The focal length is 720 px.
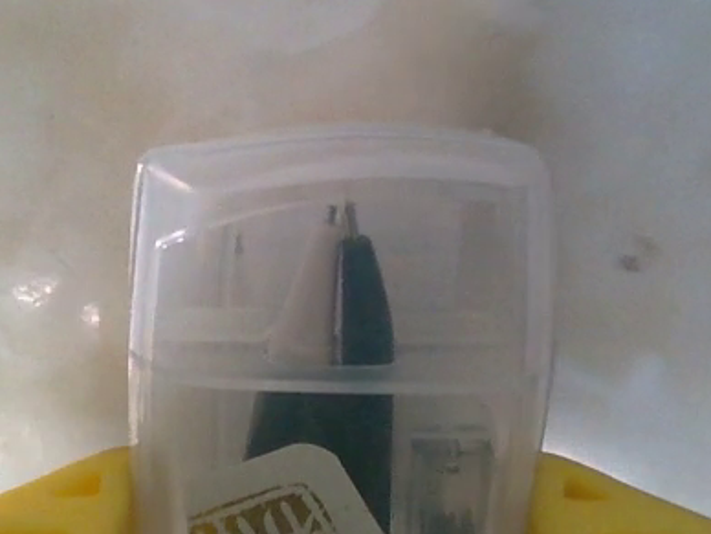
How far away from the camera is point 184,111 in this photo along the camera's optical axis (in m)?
0.093

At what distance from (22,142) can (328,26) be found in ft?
0.141

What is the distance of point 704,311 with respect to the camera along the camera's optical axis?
4.16 inches

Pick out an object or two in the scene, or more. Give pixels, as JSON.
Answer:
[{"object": "clear pen case", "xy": [338, 393]}]

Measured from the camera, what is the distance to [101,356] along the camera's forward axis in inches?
4.06

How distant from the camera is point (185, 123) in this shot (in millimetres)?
93

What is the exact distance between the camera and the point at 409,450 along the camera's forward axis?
0.079 metres

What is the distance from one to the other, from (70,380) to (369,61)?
6.2 cm

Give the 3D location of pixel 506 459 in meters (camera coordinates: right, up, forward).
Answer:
(0.017, -0.022, 0.083)

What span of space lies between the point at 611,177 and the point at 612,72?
1.4 centimetres

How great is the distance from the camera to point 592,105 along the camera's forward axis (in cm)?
9.5

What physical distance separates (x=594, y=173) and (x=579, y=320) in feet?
0.070

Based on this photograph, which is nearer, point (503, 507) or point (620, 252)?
point (503, 507)

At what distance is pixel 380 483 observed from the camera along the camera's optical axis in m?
0.078

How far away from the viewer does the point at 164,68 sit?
9.1 centimetres

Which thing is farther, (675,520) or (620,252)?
(620,252)

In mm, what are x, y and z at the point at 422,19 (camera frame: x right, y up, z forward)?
(8, 31, 90)

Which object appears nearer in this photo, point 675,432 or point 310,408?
point 310,408
